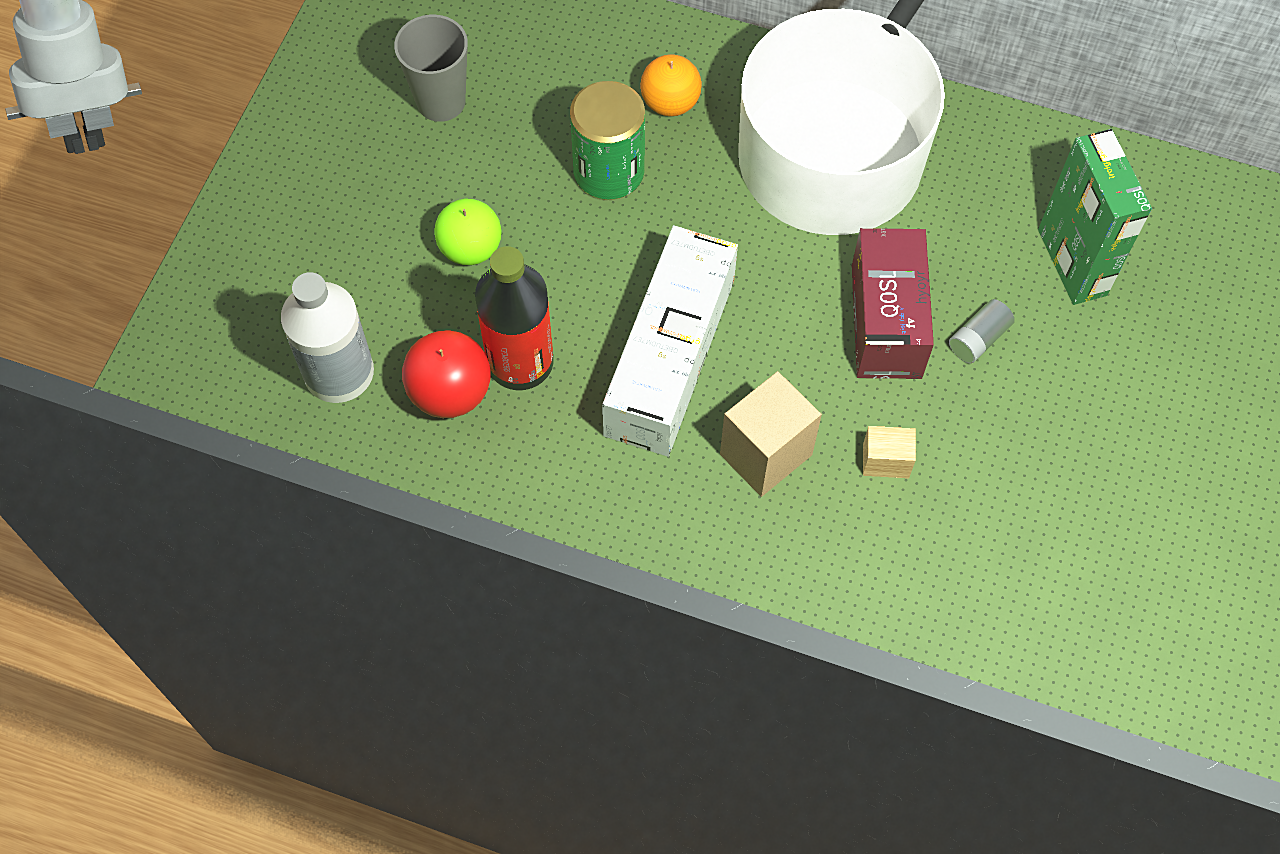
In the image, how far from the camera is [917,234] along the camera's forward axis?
5.383ft

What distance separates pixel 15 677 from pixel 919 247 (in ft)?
4.924

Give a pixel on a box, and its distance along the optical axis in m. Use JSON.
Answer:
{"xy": [892, 303], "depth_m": 1.608}

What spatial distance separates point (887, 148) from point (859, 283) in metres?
0.200

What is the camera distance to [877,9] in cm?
212.6

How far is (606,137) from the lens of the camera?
164.4 centimetres

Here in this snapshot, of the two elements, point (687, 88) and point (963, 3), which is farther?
point (963, 3)

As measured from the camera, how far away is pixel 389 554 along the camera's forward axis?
1.259m

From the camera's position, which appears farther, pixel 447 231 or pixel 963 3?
pixel 963 3

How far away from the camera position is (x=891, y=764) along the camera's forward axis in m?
1.293

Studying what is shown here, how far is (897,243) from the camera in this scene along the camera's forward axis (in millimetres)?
1636

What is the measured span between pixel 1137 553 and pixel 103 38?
2.067 m

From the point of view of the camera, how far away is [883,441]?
1.581 meters

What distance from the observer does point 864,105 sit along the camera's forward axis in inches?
70.42

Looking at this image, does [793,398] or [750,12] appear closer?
[793,398]

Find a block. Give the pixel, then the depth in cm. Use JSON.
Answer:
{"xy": [889, 452], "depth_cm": 157.6}

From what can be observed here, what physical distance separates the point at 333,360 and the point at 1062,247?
2.376ft

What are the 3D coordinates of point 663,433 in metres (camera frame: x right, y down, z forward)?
(0.022, 0.006, 1.575)

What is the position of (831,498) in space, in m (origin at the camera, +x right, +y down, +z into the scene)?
(0.182, 0.068, 1.602)
